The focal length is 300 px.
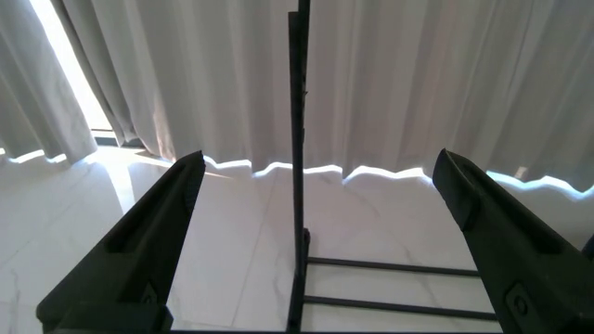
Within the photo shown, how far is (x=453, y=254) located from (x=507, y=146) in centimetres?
58.0

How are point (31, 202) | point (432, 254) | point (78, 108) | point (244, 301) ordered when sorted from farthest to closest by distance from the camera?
point (78, 108), point (31, 202), point (432, 254), point (244, 301)

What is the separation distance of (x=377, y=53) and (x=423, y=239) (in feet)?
2.333

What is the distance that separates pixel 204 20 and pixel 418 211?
1.108m

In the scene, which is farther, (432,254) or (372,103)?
(372,103)

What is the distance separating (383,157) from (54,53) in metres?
1.508

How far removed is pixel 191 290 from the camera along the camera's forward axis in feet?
2.921

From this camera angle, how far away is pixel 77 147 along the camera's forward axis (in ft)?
4.768

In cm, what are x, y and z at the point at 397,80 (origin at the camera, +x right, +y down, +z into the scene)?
(39.9, -34.8, 117.2)

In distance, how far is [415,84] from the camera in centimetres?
117.1

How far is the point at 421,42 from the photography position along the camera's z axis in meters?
1.090

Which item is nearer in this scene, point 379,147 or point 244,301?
point 244,301

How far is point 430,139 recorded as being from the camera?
50.55 inches

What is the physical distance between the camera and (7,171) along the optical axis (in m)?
1.398

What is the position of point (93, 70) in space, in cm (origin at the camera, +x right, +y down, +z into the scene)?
(-89.4, -43.3, 130.3)

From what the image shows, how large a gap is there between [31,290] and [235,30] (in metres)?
1.079

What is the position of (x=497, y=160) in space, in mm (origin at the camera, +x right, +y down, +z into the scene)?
(880, -39, 1297)

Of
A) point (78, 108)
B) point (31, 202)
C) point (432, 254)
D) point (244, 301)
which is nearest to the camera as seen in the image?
point (244, 301)

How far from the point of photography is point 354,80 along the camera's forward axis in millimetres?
1178

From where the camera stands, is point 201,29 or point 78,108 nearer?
point 201,29

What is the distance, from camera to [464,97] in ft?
3.750

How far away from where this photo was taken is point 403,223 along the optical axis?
1.139 meters

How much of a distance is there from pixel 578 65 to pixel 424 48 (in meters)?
0.532
